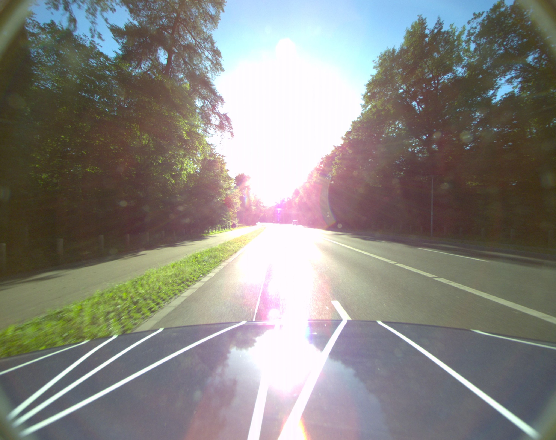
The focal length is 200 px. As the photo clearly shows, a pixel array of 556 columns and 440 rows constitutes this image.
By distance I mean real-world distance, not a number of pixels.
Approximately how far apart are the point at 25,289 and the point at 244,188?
71.9m

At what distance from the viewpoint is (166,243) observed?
14.4 meters

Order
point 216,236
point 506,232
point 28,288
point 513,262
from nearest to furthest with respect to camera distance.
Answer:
point 28,288
point 513,262
point 506,232
point 216,236

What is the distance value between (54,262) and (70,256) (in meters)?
1.22

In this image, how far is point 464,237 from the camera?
15.6m

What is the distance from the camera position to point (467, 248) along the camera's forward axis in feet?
33.1

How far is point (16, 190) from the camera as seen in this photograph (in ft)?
22.3

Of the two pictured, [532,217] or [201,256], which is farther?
[532,217]

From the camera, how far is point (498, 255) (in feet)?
27.4

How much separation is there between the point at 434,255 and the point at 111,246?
53.6 feet

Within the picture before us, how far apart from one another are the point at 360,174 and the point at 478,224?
1361cm

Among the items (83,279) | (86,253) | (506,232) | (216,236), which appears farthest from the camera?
(216,236)

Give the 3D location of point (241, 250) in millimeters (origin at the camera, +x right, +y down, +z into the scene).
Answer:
(-2244, 1681, 11730)

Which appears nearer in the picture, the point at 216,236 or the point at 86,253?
the point at 86,253

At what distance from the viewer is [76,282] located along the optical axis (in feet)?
18.5

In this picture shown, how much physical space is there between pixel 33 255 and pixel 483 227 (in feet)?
85.7

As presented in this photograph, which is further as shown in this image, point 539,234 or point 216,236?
point 216,236

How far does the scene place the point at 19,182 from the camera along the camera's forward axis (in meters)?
6.84

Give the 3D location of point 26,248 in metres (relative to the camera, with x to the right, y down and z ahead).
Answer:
(-9.44, 1.00, 7.31)

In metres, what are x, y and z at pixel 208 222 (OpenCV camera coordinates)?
(-10.88, -0.03, 30.10)

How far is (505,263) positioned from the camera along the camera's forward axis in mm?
6888

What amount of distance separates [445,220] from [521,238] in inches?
248

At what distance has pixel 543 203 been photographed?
11693mm
